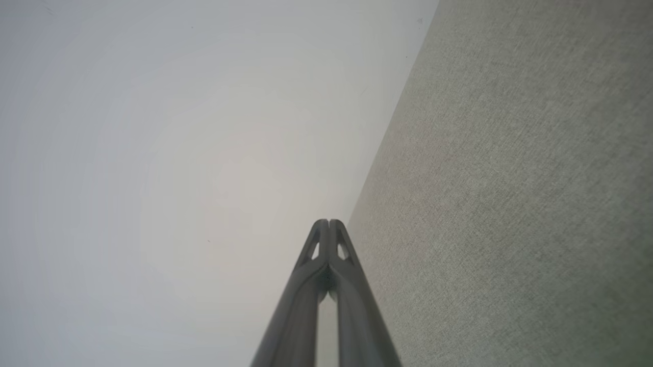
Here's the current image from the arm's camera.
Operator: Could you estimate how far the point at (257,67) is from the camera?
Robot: It's 447 millimeters away.
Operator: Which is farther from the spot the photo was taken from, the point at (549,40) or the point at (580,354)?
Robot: The more distant is the point at (549,40).
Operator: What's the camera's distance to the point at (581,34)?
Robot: Maybe 124 millimeters.
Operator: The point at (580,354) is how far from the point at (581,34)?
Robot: Approximately 157 millimeters.
